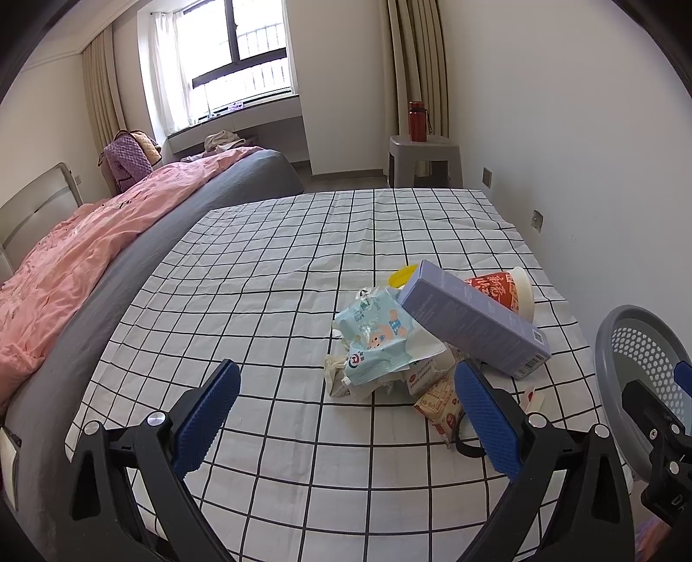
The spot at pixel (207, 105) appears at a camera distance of one hundred ninety-nine centimetres.
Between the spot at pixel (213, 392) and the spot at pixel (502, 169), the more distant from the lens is the spot at pixel (502, 169).
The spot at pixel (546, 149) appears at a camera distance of sixty centimetres.
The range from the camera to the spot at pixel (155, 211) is fifty-seven centimetres.
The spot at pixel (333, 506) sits sixteen centimetres from the camera.
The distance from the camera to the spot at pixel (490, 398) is eight centimetres.
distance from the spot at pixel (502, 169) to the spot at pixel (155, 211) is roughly one hundred thirty-three centimetres
